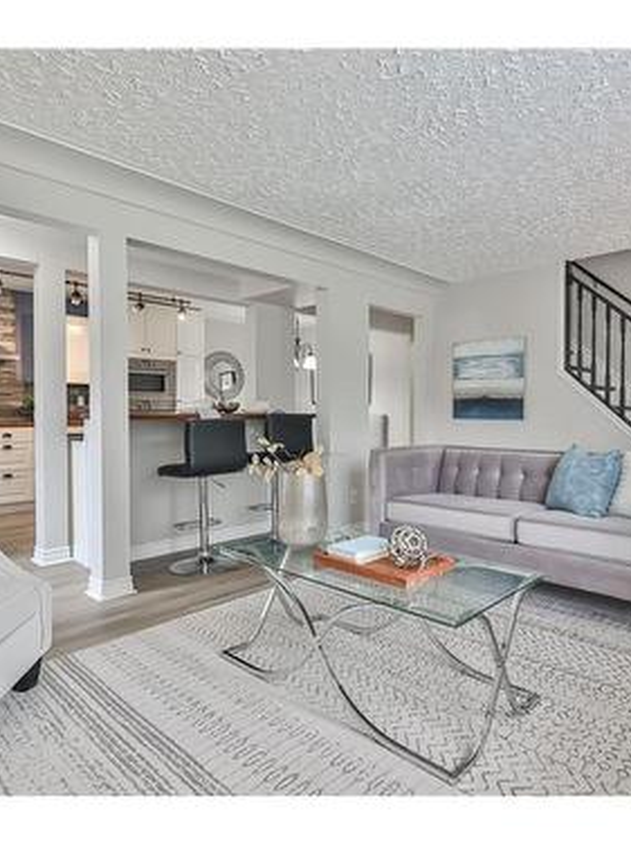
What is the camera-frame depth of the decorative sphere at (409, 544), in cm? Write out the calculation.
Edge pixels: (409, 524), (409, 568)
Actual size across the line of sight ~ 17.9 cm
Apparent size = 568 - 524 = 44 px
Focal length ~ 510 px
Distance = focal length * actual size / apparent size = 510 * 17.9 / 44 = 207.5 cm
